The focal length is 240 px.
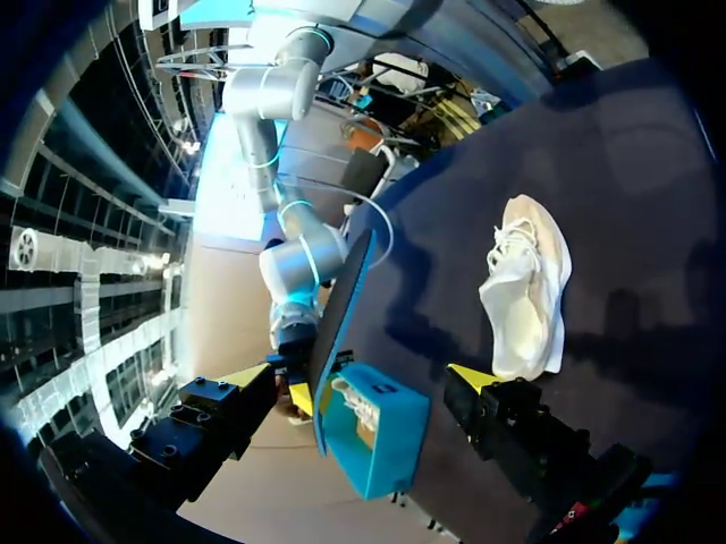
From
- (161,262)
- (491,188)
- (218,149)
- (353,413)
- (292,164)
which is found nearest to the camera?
(491,188)

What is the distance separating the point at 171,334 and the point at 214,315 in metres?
4.78

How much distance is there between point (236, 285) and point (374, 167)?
169.1cm

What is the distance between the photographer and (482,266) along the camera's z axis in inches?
16.95

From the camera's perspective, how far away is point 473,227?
0.46m

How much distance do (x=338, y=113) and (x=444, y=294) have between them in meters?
1.67

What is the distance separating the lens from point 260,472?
149.8 centimetres

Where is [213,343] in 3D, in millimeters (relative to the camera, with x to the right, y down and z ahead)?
(-1562, 704, 2146)

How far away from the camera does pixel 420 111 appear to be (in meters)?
2.02

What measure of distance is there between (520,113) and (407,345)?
2.077ft

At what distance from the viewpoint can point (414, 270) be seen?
64.2 cm

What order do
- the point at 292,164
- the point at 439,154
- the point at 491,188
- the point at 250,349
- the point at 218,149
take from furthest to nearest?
the point at 250,349
the point at 292,164
the point at 218,149
the point at 439,154
the point at 491,188

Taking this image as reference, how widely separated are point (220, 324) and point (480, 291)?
2.52m

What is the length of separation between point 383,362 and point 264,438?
2.15 meters

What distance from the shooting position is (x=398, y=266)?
0.72 meters

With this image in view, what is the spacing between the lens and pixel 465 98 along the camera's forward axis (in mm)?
1078

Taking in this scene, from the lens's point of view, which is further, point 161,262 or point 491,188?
point 161,262

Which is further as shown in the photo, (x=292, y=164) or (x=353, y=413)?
(x=292, y=164)

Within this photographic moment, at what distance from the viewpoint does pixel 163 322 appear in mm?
4809

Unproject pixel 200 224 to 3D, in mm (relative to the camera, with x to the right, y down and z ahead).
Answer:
(-1374, -455, 1692)

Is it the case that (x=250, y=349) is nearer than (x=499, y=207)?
No

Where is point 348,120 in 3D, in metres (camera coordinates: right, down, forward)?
(-0.091, -1.228, 1.584)

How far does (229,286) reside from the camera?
2.14 metres
